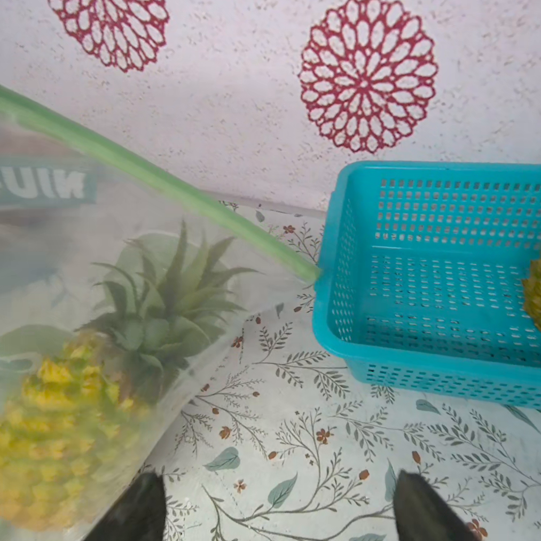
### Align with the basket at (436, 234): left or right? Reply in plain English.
With the gripper as reference, the basket sits to the right.

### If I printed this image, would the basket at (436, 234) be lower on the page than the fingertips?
No.

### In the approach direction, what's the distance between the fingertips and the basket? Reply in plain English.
Looking down the gripper's axis, the fingertips are behind the basket by 38.9 cm.

